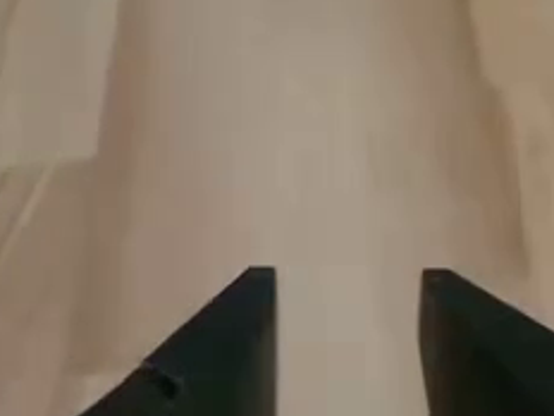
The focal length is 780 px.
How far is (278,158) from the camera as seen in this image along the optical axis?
266 millimetres

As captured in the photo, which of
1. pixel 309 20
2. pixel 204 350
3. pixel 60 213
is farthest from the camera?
pixel 309 20

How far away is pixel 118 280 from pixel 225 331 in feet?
0.560

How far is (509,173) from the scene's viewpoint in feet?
0.816

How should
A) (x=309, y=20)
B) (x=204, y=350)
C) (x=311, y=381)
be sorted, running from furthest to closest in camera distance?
(x=309, y=20), (x=311, y=381), (x=204, y=350)

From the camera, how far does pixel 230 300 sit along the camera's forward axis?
0.096m

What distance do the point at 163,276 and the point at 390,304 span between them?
2.83 inches

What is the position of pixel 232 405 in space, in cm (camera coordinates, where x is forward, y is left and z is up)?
(7.0, 0.4, -1.7)

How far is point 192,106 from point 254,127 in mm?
27

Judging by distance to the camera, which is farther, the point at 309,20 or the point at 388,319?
the point at 309,20

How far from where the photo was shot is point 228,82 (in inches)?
11.31

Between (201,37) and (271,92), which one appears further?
(201,37)

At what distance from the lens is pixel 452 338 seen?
0.288ft

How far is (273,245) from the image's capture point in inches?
9.77

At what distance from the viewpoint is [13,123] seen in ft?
0.962

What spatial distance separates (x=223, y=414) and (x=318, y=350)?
0.162 metres

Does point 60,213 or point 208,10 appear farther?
point 208,10

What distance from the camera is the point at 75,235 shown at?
0.857ft

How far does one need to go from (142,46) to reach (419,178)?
0.124 meters

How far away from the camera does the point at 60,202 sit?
0.269 m

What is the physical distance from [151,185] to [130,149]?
19 millimetres

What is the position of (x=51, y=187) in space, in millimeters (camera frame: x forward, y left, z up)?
(273, 79, 7)

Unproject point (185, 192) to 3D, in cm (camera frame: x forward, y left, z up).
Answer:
(26.4, 3.1, 0.5)
